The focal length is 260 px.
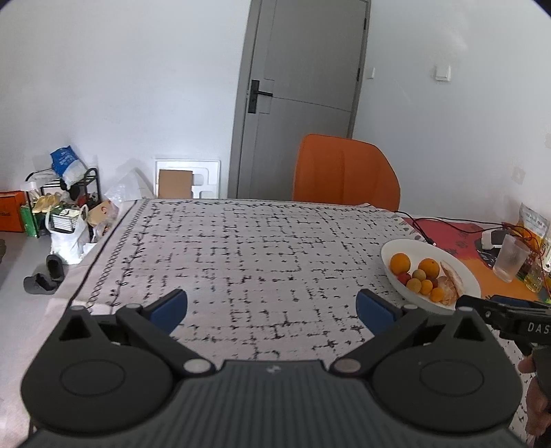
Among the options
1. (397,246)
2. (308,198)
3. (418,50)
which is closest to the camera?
(397,246)

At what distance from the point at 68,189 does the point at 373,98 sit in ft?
7.268

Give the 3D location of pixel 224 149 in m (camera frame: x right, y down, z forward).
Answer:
(-0.348, -0.566, 1.714)

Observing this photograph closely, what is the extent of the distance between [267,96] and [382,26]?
1020 mm

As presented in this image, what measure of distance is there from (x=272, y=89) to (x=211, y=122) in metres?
0.472

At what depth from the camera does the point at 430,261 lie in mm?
397

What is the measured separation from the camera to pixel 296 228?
1.725ft

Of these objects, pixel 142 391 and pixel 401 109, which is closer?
pixel 142 391

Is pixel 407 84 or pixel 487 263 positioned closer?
pixel 487 263

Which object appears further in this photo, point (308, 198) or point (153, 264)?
point (308, 198)

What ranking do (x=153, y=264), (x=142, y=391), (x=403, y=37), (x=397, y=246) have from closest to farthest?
(x=142, y=391)
(x=153, y=264)
(x=397, y=246)
(x=403, y=37)

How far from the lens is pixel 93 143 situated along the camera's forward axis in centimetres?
145.8

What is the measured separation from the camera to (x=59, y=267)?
47.64 inches

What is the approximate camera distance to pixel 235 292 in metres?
0.337

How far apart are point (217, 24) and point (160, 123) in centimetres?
80.0

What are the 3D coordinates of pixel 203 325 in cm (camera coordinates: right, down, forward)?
(-8.2, 11.1, 27.9)

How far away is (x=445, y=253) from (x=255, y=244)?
382 millimetres

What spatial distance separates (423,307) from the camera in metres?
0.315

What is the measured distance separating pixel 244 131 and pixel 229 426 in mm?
1799

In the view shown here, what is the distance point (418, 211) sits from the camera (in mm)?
1194

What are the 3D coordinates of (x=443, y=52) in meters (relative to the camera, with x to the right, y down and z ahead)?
(0.859, -0.898, 0.836)

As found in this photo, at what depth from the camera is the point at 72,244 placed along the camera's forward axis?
1.272m

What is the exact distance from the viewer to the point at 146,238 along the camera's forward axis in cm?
41.7
